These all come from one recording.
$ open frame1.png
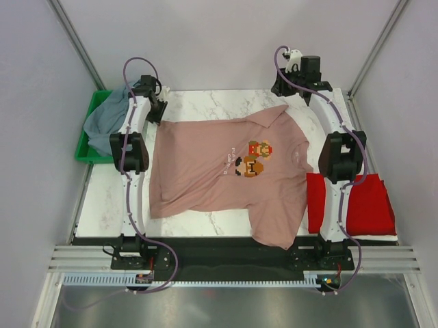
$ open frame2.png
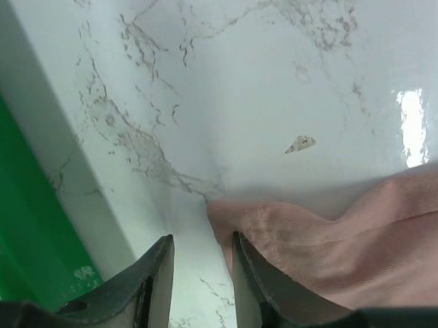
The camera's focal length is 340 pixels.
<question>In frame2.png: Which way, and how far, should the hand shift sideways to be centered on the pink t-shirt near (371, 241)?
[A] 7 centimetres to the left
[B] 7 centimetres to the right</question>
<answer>B</answer>
